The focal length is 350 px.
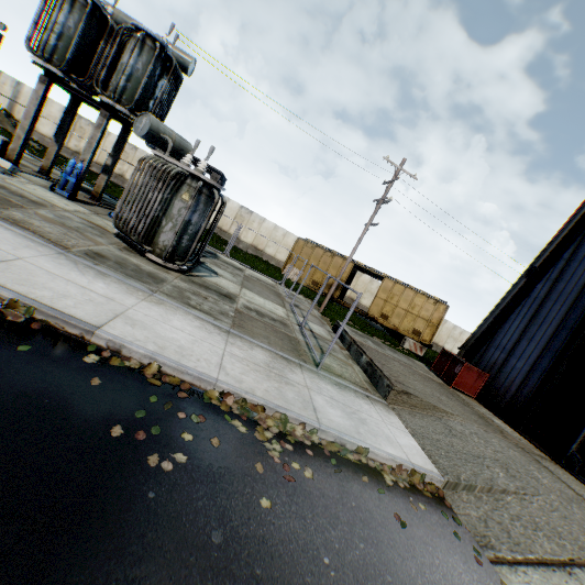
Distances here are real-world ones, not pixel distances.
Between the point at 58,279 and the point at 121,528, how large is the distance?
4.73m

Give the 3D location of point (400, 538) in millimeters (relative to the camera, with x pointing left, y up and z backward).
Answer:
(-1379, -3122, -4307)

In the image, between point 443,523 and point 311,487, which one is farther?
point 443,523

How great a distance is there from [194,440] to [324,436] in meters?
2.41

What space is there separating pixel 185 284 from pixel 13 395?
6.79 m

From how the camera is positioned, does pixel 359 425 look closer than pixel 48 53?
Yes

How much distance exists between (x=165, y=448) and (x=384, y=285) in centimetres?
2434

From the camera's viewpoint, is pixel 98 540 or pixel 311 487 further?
pixel 311 487

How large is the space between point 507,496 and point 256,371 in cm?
526

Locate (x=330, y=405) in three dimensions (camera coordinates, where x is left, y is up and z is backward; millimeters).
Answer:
(-764, -2244, -6875)

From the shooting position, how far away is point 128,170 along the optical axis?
3174cm

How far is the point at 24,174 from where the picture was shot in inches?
540

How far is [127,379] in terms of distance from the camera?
4.70 meters

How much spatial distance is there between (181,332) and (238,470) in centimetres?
321

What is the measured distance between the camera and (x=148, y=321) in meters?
6.36

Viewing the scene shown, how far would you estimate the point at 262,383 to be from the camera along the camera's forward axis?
20.5 feet

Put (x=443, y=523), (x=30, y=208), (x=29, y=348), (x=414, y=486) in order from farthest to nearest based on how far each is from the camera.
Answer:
(x=30, y=208) → (x=414, y=486) → (x=443, y=523) → (x=29, y=348)

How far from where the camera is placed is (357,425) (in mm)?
6607

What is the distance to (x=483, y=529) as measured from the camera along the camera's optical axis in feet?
17.6

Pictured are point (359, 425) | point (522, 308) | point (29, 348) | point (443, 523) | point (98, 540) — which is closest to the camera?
point (98, 540)

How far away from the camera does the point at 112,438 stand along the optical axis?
361 centimetres

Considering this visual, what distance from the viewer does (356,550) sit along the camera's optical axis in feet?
12.3

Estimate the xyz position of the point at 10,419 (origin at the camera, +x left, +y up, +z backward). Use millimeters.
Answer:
(2521, -1147, -3251)
